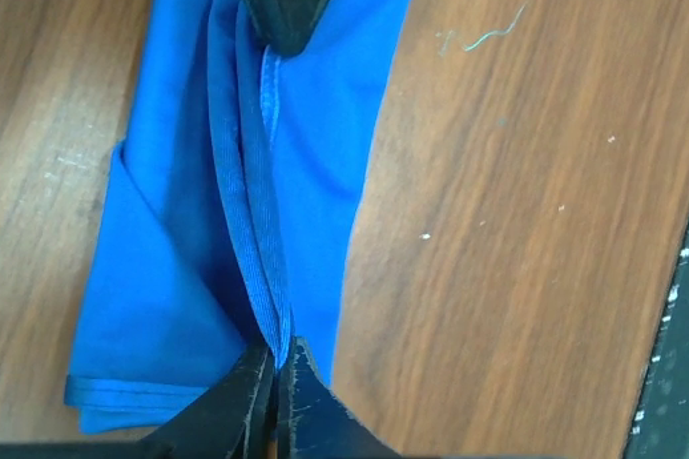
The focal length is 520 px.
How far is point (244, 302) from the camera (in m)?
0.179
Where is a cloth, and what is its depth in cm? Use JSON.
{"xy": [238, 169], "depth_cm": 17.1}
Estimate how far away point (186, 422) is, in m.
0.083
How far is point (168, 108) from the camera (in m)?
0.173
